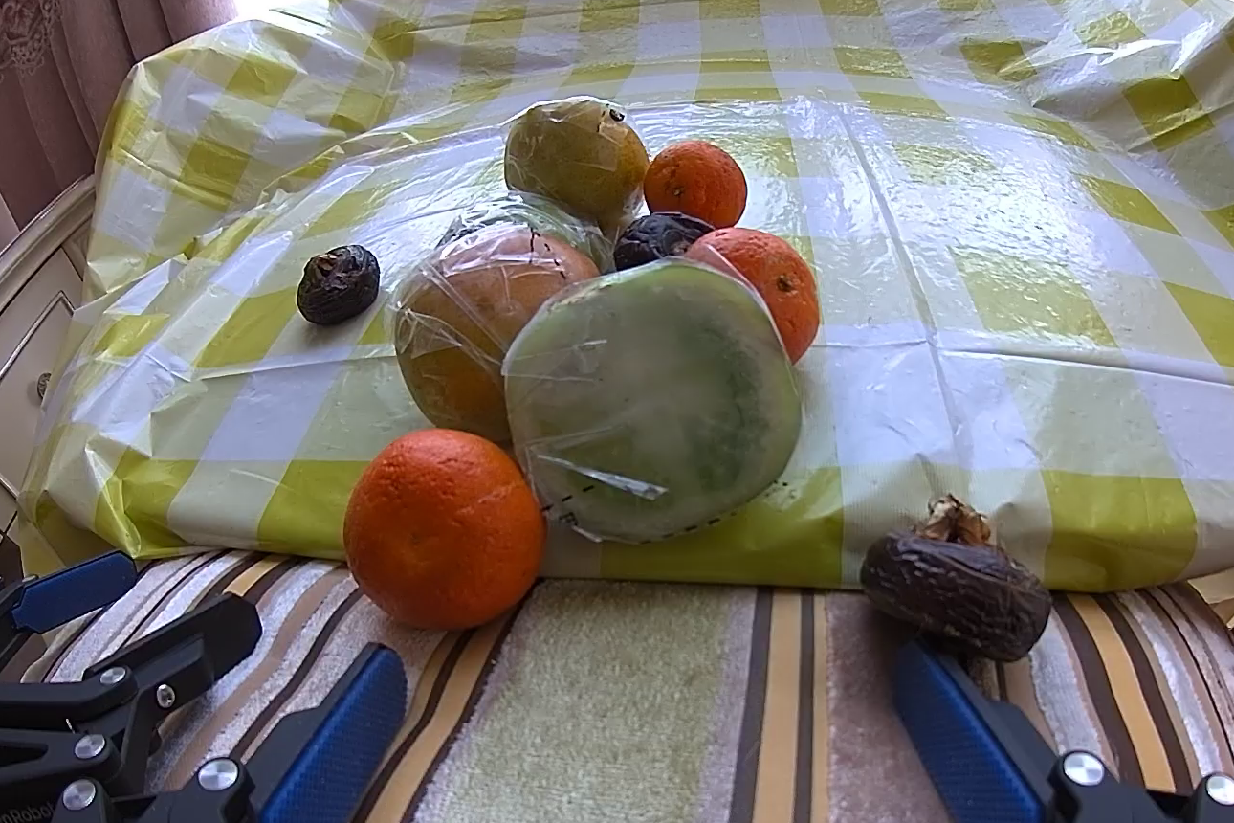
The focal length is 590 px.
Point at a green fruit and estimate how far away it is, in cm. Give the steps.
Location: (650, 390)
Opposite edges: (515, 442), (789, 361)
Size in pixels = sqrt((789 - 515)^2 + (442 - 361)^2) = 286 px
Physical size ≈ 6.1 cm
Depth = focal length * physical size / size in pixels = 590 * 6.1 / 286 = 12.6 cm
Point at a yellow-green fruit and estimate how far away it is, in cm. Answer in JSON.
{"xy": [576, 153], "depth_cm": 18.7}
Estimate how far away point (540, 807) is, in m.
0.086
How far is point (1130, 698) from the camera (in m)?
0.095
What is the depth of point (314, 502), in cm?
16.1
